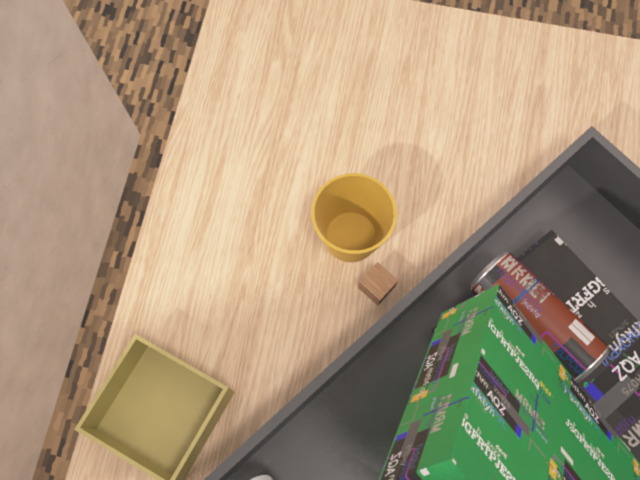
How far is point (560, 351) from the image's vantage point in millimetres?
625

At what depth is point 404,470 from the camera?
396 mm

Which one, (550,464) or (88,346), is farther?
(88,346)

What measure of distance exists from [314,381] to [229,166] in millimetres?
276

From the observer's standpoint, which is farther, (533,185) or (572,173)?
(572,173)

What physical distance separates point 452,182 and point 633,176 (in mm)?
185

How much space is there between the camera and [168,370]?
2.288 ft

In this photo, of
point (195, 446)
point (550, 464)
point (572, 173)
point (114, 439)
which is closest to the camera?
point (550, 464)

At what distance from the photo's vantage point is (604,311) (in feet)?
2.242

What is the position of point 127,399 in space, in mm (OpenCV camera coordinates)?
(-196, 162, 689)

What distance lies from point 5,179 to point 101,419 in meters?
0.443

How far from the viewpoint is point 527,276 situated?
0.648 m

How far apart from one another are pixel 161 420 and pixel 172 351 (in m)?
0.070

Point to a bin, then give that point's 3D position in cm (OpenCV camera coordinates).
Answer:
(155, 411), at (-16.7, 17.4, 68.5)

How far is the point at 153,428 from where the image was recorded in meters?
0.680

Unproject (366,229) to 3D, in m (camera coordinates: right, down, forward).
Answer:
(0.051, -0.012, 0.741)

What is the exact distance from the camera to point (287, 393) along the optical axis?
693mm

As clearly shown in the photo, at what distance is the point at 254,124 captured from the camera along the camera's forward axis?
784 mm

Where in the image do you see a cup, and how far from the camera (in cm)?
(353, 215), 74.6 cm
